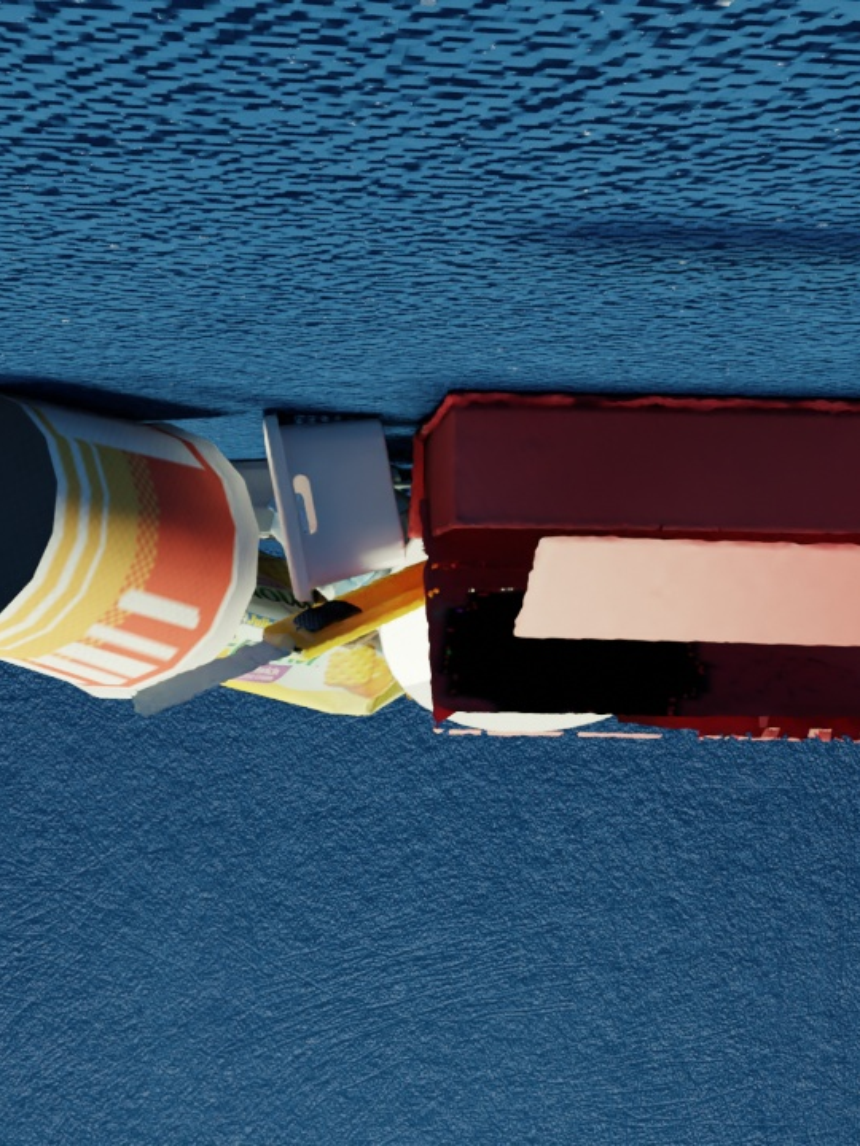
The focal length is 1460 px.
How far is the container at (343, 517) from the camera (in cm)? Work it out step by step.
Edges: (270, 412), (307, 599)
Actual size parallel to the image plane ≈ 8.7 cm
Size in the image = sqrt((307 - 270)^2 + (599 - 412)^2) = 191 px
Depth = focal length * actual size / size in the image = 1460 * 8.7 / 191 = 66.5 cm
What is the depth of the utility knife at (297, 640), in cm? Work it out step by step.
Edges: (132, 701), (424, 585)
Actual size parallel to the image plane ≈ 13.3 cm
Size in the image = sqrt((424 - 132)^2 + (701 - 585)^2) = 314 px
Depth = focal length * actual size / size in the image = 1460 * 13.3 / 314 = 61.8 cm
